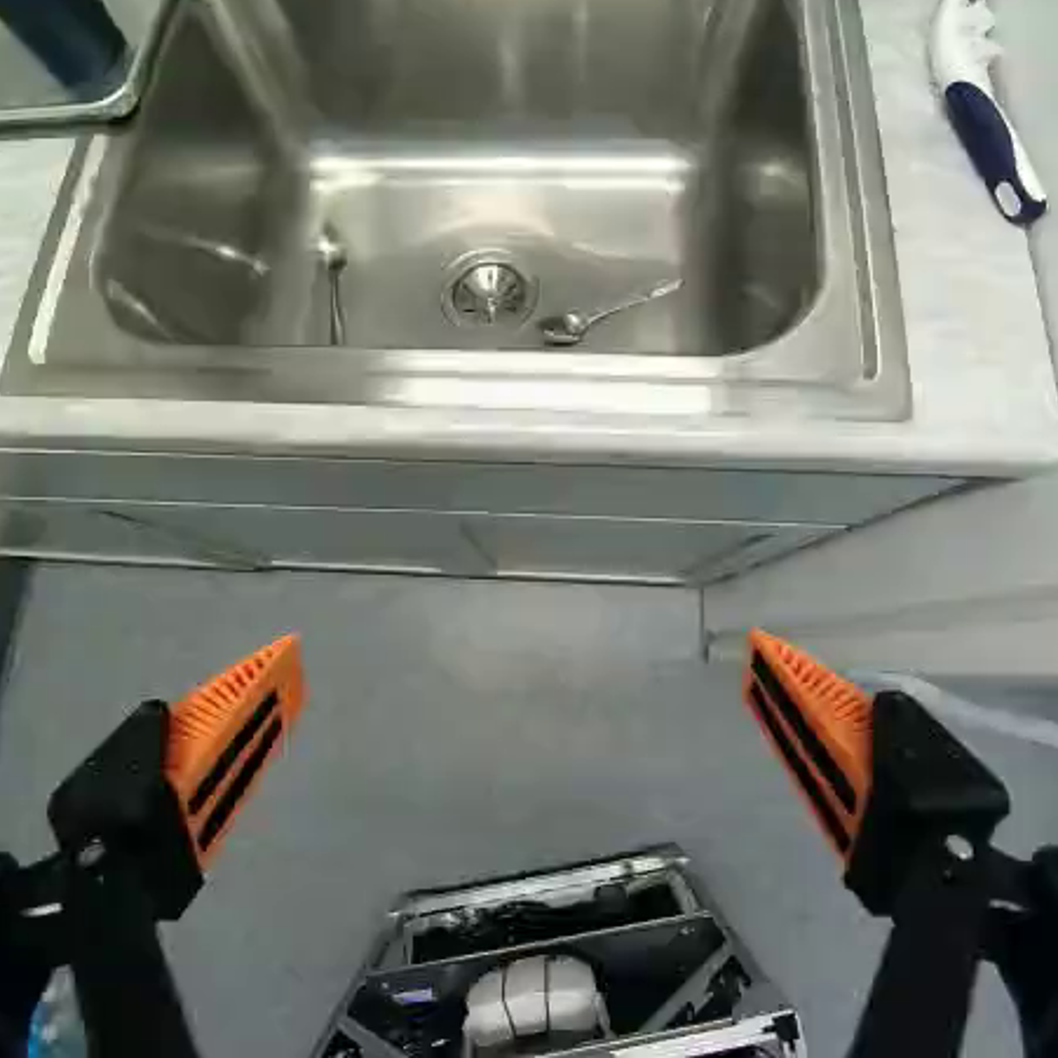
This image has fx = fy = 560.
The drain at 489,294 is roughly ten centimetres across.
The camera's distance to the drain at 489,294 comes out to sixty-five centimetres.
